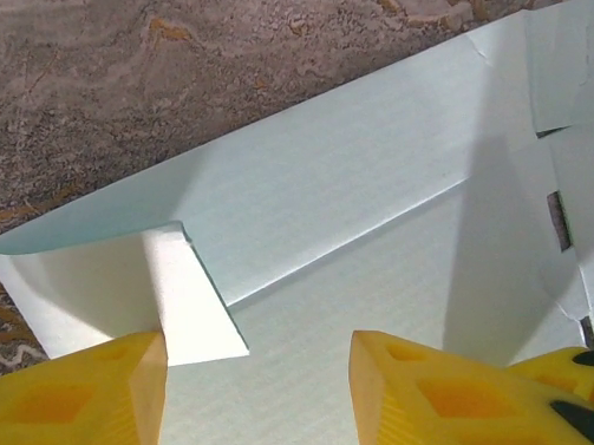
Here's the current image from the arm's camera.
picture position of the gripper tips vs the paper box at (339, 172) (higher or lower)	Lower.
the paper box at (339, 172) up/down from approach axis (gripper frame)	0.9 in up.
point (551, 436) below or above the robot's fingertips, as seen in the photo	Below.
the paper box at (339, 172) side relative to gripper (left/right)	Right.
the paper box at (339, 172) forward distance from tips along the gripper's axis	1.6 in.
